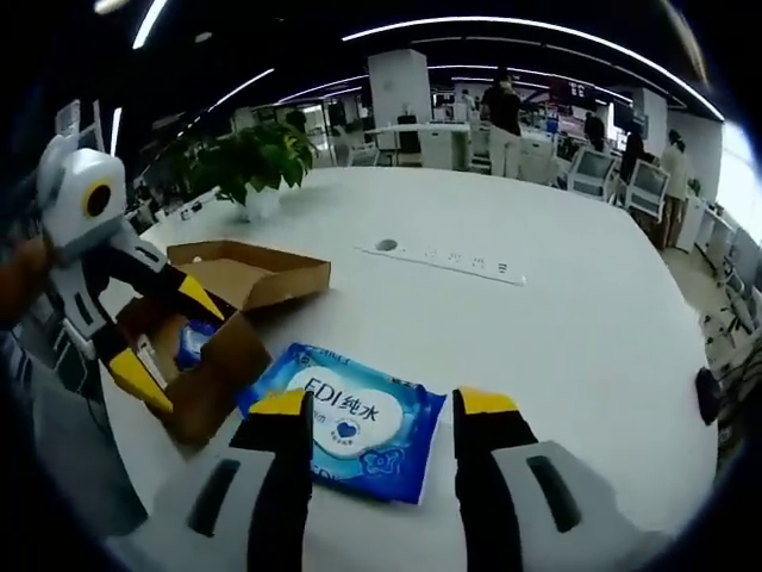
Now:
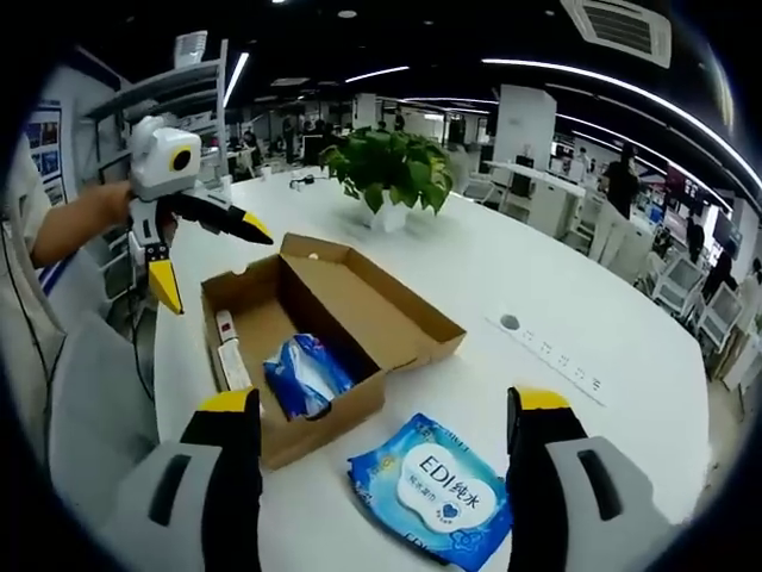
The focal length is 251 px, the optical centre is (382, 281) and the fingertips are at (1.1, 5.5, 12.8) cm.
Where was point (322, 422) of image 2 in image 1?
[205, 375]
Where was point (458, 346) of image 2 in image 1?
[330, 279]
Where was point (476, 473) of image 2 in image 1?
[367, 383]
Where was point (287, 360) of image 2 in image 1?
[184, 344]
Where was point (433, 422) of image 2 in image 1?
[307, 346]
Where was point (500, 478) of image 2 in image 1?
[398, 380]
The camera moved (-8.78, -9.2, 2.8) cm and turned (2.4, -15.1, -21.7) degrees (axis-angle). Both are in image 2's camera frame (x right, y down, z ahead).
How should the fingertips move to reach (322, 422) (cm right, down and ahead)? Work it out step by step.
Same point in image 1: (205, 375)
Lens distortion: too large to triangulate
Depth by eye ≈ 20.5 cm
Right of the camera ≈ -5.7 cm
Down from the camera ≈ 13.3 cm
From the fingertips = (right, down, depth) - fingertips = (-5.7, 13.3, 20.5) - (1.1, 5.5, 12.8) = (-6.8, 7.8, 7.7) cm
Between the fingers? no
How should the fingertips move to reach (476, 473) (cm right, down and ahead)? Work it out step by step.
Same point in image 1: (367, 383)
Lens distortion: too large to triangulate
Depth by eye ≈ 18.2 cm
Right of the camera ≈ 9.4 cm
Down from the camera ≈ 19.1 cm
From the fingertips = (right, down, depth) - fingertips = (9.4, 19.1, 18.2) - (1.1, 5.5, 12.8) = (8.3, 13.6, 5.4) cm
Between the fingers? no
